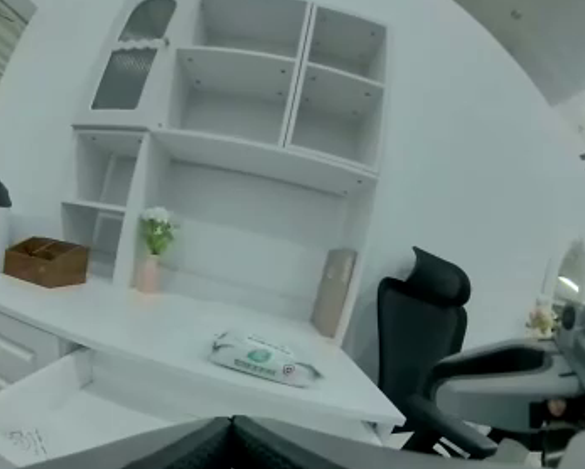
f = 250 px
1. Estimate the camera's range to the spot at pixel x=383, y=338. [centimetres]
approximately 79.7 centimetres
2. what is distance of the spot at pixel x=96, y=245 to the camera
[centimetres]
approximately 83.5 centimetres
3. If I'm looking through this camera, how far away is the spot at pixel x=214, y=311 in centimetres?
approximately 73.1 centimetres
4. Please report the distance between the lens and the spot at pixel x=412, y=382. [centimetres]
approximately 80.0 centimetres
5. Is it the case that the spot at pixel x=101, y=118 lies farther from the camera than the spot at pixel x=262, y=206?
no
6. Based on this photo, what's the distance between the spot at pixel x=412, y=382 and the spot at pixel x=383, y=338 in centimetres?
approximately 22.0 centimetres
